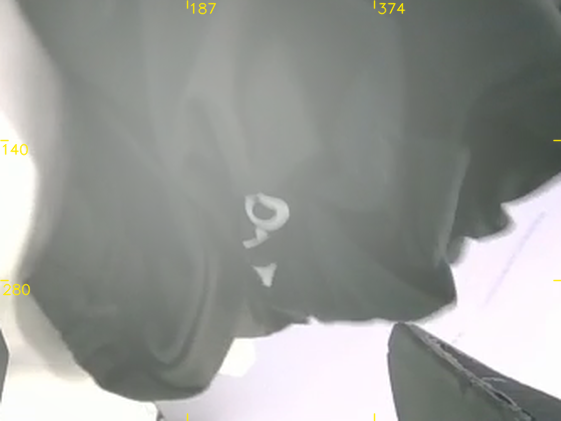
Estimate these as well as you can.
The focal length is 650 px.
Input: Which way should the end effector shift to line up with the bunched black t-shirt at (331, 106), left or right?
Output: right
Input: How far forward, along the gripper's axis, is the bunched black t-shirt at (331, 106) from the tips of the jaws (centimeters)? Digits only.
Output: 3.0
